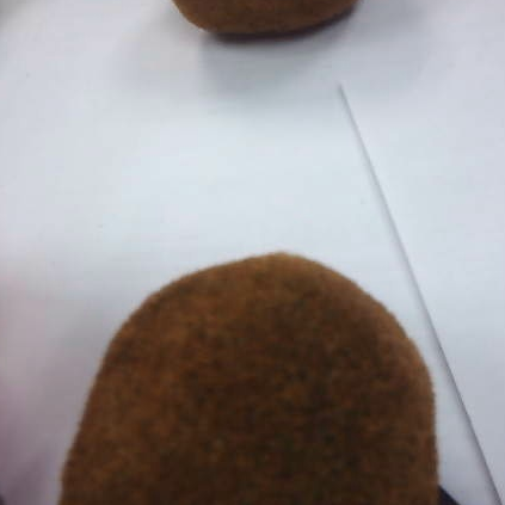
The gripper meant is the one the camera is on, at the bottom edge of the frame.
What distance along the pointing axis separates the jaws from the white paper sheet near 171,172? about 9.5 cm
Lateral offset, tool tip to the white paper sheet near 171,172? left by 2.1 cm
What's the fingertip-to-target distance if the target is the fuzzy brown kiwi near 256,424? about 3.1 cm
